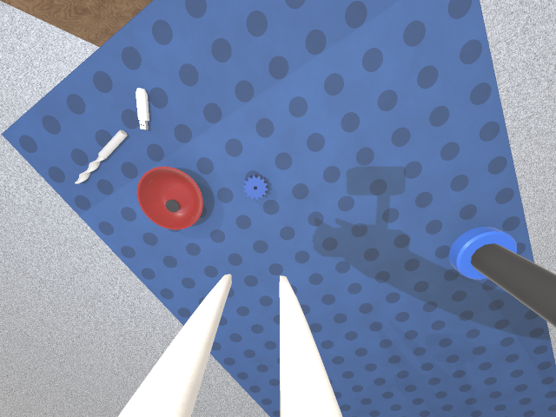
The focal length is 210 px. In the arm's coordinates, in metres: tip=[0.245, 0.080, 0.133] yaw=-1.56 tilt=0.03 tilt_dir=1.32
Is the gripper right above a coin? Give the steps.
Coin: at (172, 205)
Where the gripper would land: (274, 184)
Offset right in the picture ~ -0.161 m
Offset up in the picture ~ -0.038 m
Picture right, in the arm's axes = (cos(yaw), sin(yaw)) = (cos(-1.56), sin(-1.56)) = (0.011, -1.000)
Picture up, in the arm's axes = (-sin(yaw), cos(yaw)) = (1.000, 0.011)
Move = offset right * picture right + offset up * picture up = -0.161 * (0.011, -1.000) + (-0.038) * (1.000, 0.011) = (-0.040, 0.161) m
Target = tip + move = (0.245, 0.080) + (-0.040, 0.161) = (0.205, 0.241) m
Length of the move = sqrt((-0.040)**2 + 0.161**2) = 0.166 m
Lined up (within 0.02 m)? 0.166 >= 0.02, so no
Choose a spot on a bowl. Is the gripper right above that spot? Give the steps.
Bowl: at (165, 190)
Where the gripper would land: (274, 184)
Offset right in the picture ~ -0.171 m
Offset up in the picture ~ -0.016 m
Picture right, in the arm's axes = (cos(yaw), sin(yaw)) = (cos(-1.56), sin(-1.56)) = (0.011, -1.000)
Picture up, in the arm's axes = (-sin(yaw), cos(yaw)) = (1.000, 0.011)
Move = offset right * picture right + offset up * picture up = -0.171 * (0.011, -1.000) + (-0.016) * (1.000, 0.011) = (-0.018, 0.171) m
Target = tip + move = (0.245, 0.080) + (-0.018, 0.171) = (0.227, 0.251) m
Length of the move = sqrt((-0.018)**2 + 0.171**2) = 0.172 m
Lined up (within 0.02 m)? 0.172 >= 0.02, so no
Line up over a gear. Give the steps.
Gear: at (254, 190)
Where the gripper would land: (274, 184)
Offset right in the picture ~ -0.028 m
Offset up in the picture ~ -0.007 m
Picture right, in the arm's axes = (cos(yaw), sin(yaw)) = (cos(-1.56), sin(-1.56)) = (0.011, -1.000)
Picture up, in the arm's axes = (-sin(yaw), cos(yaw)) = (1.000, 0.011)
Move = offset right * picture right + offset up * picture up = -0.028 * (0.011, -1.000) + (-0.007) * (1.000, 0.011) = (-0.007, 0.028) m
Target = tip + move = (0.245, 0.080) + (-0.007, 0.028) = (0.238, 0.108) m
Length of the move = sqrt((-0.007)**2 + 0.028**2) = 0.029 m
Already lined up (within 0.02 m)? 0.029 >= 0.02, so no
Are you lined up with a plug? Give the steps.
Plug: at (142, 108)
Where the gripper would land: (274, 184)
Offset right in the picture ~ -0.181 m
Offset up in the picture ~ 0.101 m
Picture right, in the arm's axes = (cos(yaw), sin(yaw)) = (cos(-1.56), sin(-1.56)) = (0.011, -1.000)
Picture up, in the arm's axes = (-sin(yaw), cos(yaw)) = (1.000, 0.011)
Move = offset right * picture right + offset up * picture up = -0.181 * (0.011, -1.000) + 0.101 * (1.000, 0.011) = (0.099, 0.182) m
Target = tip + move = (0.245, 0.080) + (0.099, 0.182) = (0.344, 0.262) m
Length of the move = sqrt(0.099**2 + 0.182**2) = 0.207 m
Lined up (within 0.02 m)? 0.207 >= 0.02, so no
